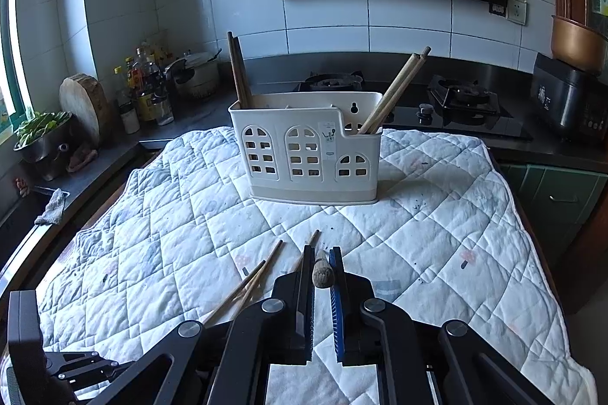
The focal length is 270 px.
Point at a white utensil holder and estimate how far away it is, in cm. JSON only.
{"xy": [303, 149], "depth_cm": 33.4}
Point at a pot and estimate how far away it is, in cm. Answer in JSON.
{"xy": [194, 75], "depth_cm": 89.9}
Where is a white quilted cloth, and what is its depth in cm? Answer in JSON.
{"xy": [443, 245], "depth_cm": 29.8}
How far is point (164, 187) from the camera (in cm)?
44.6
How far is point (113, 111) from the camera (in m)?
0.779
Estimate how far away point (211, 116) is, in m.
0.800
